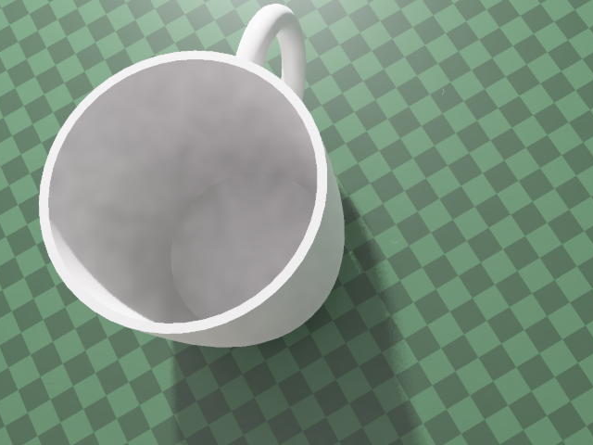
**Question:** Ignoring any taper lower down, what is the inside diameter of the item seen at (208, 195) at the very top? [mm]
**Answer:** 84

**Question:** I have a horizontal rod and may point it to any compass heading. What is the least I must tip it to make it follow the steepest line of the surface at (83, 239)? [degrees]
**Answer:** 89

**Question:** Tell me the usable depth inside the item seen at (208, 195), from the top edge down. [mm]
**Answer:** 91

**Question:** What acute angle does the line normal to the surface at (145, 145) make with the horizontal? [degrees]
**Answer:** 3

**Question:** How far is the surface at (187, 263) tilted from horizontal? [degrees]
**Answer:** 0

